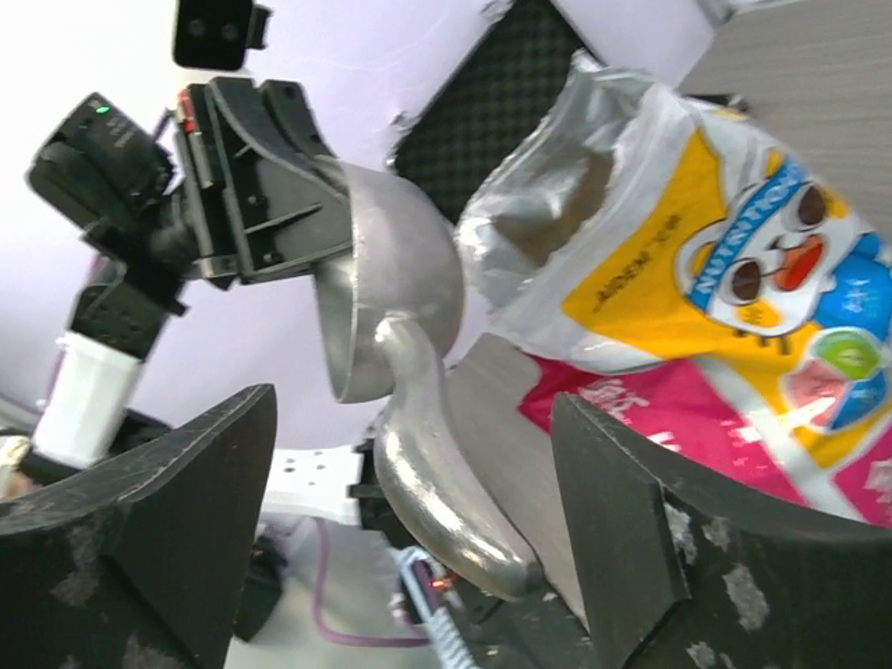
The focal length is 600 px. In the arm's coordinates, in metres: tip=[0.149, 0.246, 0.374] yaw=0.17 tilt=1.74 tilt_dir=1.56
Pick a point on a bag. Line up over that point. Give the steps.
Bag: pixel (685, 275)
Going straight down, the gripper lands at: (407, 404)
Gap right in the picture ~ 0.057 m
Gap up in the picture ~ 0.151 m
Picture right, in the arm's axes = (cos(yaw), sin(yaw)) = (cos(0.17), sin(0.17)) = (0.986, 0.169)
Picture up, in the arm's axes = (-sin(yaw), cos(yaw)) = (-0.169, 0.986)
Move = gap right * picture right + gap up * picture up = 0.057 * (0.986, 0.169) + 0.151 * (-0.169, 0.986) = (0.031, 0.159) m
Target = tip + move = (0.149, 0.246) + (0.031, 0.159) = (0.180, 0.405) m
Length of the move = sqrt(0.031**2 + 0.159**2) = 0.162 m
Lined up before moving (within 0.02 m)? 0.162 >= 0.02, so no
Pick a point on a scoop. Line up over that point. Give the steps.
Scoop: pixel (389, 289)
Going straight down, the gripper lands at: (407, 404)
Gap right in the picture ~ -0.001 m
Gap up in the picture ~ 0.044 m
Picture right, in the arm's axes = (cos(yaw), sin(yaw)) = (cos(0.17), sin(0.17)) = (0.986, 0.169)
Picture up, in the arm's axes = (-sin(yaw), cos(yaw)) = (-0.169, 0.986)
Move = gap right * picture right + gap up * picture up = -0.001 * (0.986, 0.169) + 0.044 * (-0.169, 0.986) = (-0.008, 0.043) m
Target = tip + move = (0.149, 0.246) + (-0.008, 0.043) = (0.141, 0.289) m
Length of the move = sqrt((-0.008)**2 + 0.043**2) = 0.044 m
Lined up before moving (within 0.02 m)? 0.044 >= 0.02, so no
